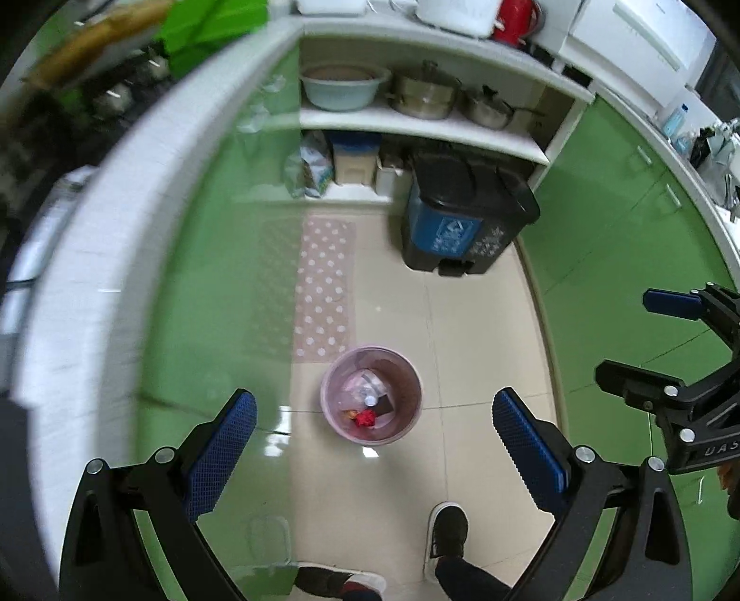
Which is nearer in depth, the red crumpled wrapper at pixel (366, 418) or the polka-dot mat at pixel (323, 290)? The red crumpled wrapper
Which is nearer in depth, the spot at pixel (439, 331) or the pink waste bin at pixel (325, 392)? The pink waste bin at pixel (325, 392)
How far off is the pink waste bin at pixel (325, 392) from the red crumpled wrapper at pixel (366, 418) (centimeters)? ~18.9 cm
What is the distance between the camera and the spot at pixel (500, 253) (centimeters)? ~96.7 cm
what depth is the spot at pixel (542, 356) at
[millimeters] ~968 mm
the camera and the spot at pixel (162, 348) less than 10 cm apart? No
